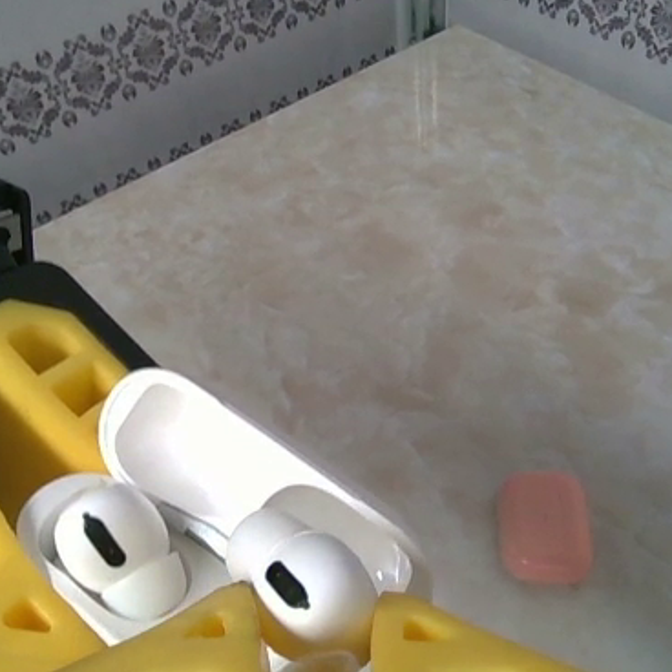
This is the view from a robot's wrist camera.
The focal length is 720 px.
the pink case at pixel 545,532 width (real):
4.4 cm
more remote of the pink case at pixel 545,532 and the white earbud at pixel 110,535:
the pink case
